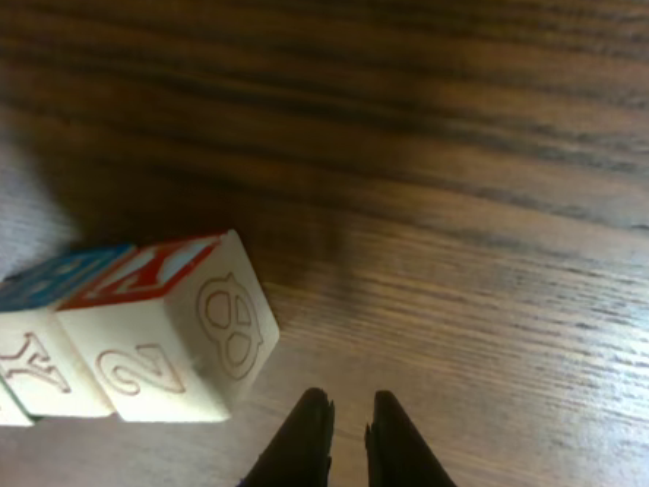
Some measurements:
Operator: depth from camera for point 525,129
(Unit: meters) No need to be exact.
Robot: Looks like 0.08 meters.
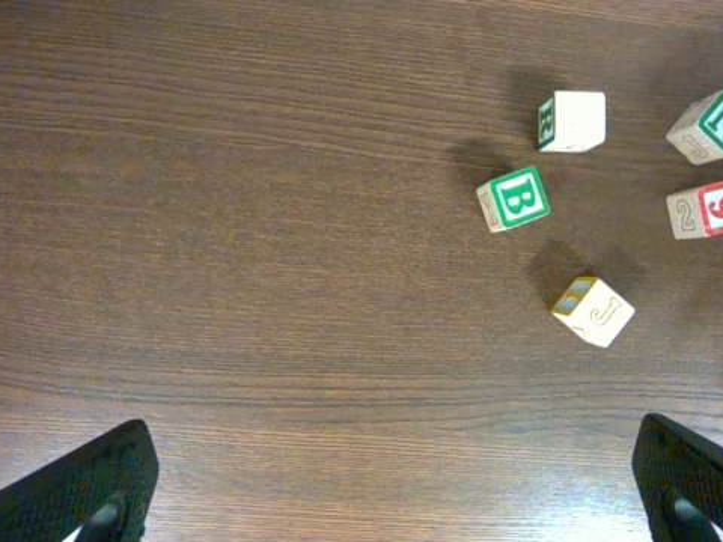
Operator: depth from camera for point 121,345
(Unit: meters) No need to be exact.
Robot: Looks like 0.31 meters.
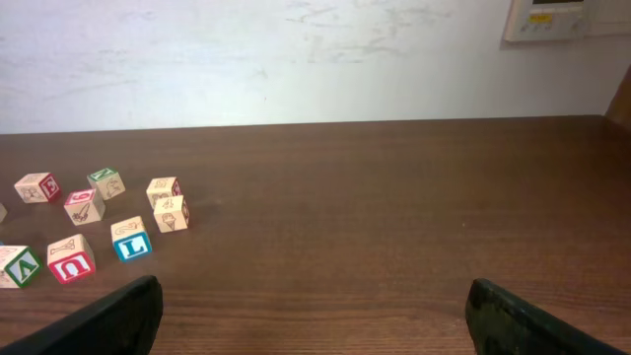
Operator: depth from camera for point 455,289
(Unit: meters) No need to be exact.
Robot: Looks like 0.30 meters.
